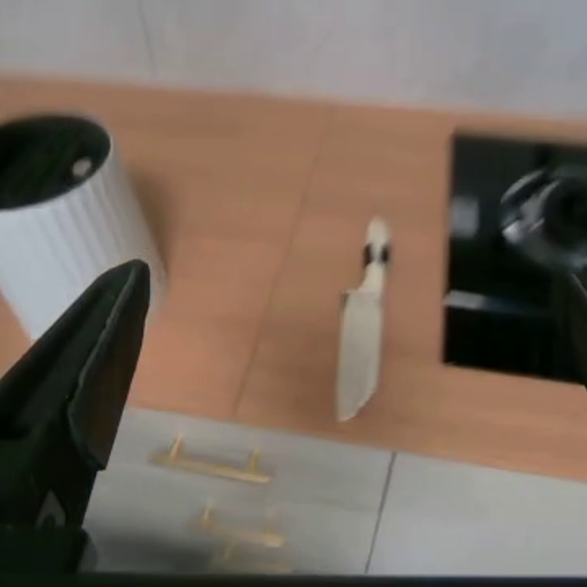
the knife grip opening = 4.1 centimetres
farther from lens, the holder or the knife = the knife
